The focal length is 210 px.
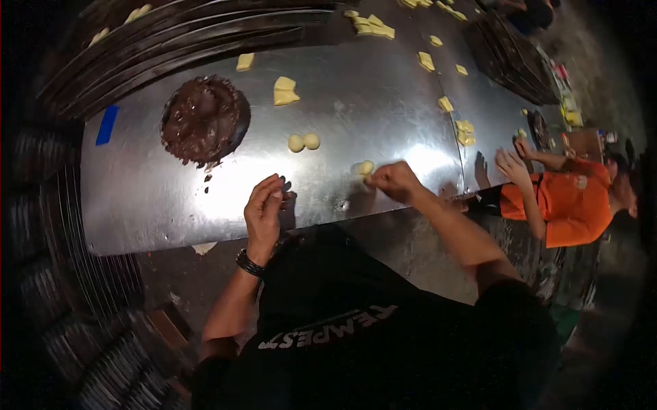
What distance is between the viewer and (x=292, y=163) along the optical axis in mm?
435

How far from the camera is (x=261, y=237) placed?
312 mm

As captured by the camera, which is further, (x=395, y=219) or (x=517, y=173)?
(x=395, y=219)

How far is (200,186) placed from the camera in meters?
0.390

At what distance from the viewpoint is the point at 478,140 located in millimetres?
562

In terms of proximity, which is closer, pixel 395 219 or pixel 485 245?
pixel 485 245

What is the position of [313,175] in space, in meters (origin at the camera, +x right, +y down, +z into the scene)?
(-0.041, -0.055, 0.448)

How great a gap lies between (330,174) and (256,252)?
0.759 feet

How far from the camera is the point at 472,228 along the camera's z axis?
305mm

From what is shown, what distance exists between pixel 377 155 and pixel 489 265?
339 millimetres

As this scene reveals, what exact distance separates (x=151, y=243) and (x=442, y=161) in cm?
79.0

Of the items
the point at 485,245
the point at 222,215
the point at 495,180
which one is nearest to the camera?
the point at 485,245

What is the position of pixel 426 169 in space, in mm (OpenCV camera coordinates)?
(248, -83, 512)

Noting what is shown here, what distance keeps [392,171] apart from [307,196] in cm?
18.3

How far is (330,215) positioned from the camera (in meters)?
0.461

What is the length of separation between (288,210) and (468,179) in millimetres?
534

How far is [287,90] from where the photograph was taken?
0.420 m

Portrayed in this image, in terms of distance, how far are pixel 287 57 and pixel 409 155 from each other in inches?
15.76

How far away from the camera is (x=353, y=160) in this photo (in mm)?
465

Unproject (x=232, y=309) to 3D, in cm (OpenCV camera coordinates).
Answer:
(-16.3, 17.7, 28.5)

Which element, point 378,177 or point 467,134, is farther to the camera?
point 467,134

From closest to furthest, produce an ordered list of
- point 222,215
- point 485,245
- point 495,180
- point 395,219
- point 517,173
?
point 485,245, point 222,215, point 517,173, point 495,180, point 395,219

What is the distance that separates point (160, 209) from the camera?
36.5cm
